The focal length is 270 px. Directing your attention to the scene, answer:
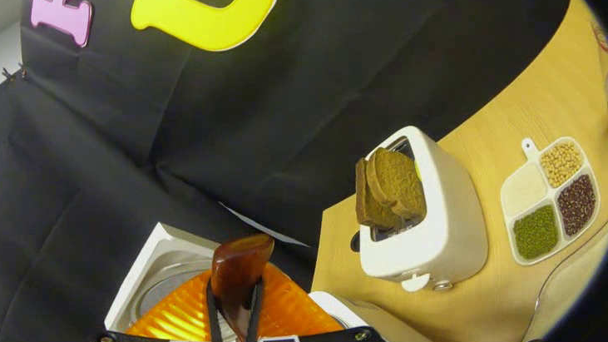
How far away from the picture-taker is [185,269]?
0.259m

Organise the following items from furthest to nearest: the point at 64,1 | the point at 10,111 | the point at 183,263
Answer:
the point at 10,111, the point at 64,1, the point at 183,263

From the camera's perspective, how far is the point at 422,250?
10.47 inches

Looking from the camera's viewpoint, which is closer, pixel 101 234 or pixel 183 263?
pixel 183 263

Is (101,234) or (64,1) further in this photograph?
(101,234)

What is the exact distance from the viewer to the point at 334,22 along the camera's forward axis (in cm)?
44.7

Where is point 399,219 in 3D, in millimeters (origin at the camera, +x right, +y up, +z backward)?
(122, -67, -316)

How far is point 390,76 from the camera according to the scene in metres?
0.514

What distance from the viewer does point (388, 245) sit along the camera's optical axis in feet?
1.013

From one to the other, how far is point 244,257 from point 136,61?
2.199ft

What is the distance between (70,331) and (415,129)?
3.580 feet

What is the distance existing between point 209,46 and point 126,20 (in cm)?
24.4

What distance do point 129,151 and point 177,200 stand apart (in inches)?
9.77

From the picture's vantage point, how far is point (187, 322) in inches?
3.20

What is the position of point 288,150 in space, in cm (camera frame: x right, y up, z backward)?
(-3.9, 5.9, -67.0)

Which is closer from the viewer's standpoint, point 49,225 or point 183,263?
point 183,263

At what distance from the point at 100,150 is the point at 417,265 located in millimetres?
917

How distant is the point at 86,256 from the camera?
62.5 cm

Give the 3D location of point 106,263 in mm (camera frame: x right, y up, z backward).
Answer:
(-616, -370, -660)

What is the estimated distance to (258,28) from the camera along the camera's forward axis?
47.0cm

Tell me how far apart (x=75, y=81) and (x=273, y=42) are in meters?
0.641

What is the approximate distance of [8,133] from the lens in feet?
1.718

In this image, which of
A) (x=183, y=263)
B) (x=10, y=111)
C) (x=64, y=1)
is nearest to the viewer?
(x=183, y=263)
